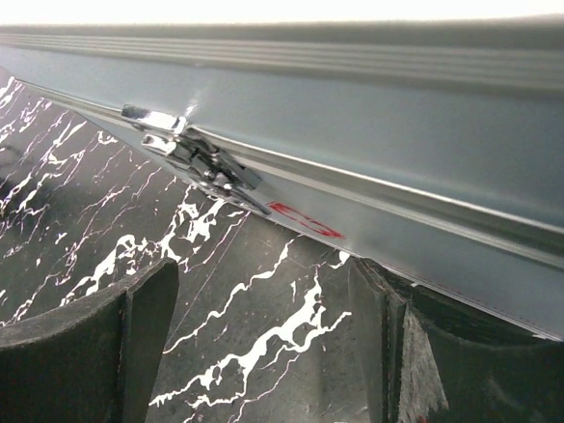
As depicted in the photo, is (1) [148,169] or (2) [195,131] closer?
(2) [195,131]

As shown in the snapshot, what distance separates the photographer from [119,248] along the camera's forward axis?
30.1 cm

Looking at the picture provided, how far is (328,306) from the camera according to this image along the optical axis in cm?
19.5

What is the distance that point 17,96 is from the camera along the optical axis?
0.553m

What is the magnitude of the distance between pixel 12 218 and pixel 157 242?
9.82 inches

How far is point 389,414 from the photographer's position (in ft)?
0.323

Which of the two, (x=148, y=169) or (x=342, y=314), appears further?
(x=148, y=169)

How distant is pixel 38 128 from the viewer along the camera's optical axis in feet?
1.550

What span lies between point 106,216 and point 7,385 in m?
0.293

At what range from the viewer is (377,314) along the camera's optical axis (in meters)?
0.109

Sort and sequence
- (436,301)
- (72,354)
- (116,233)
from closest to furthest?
1. (72,354)
2. (436,301)
3. (116,233)

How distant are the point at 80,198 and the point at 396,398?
0.350 metres

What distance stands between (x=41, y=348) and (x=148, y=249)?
22.6 cm

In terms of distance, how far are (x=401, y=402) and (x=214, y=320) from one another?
0.157 metres

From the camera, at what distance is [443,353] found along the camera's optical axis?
0.220 ft

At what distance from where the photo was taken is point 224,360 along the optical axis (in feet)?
0.704

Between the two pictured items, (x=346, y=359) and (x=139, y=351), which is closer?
(x=139, y=351)

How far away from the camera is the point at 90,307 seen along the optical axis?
91mm

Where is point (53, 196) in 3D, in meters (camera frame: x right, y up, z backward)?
(-0.235, 0.015, -0.388)

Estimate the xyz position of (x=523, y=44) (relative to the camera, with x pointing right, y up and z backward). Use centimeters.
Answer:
(2.4, 1.6, -3.7)

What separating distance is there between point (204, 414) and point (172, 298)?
103 millimetres

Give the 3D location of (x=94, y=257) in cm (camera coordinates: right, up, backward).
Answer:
(-15.5, -3.8, -31.3)

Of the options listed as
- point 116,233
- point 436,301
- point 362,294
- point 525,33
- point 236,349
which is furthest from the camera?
point 116,233
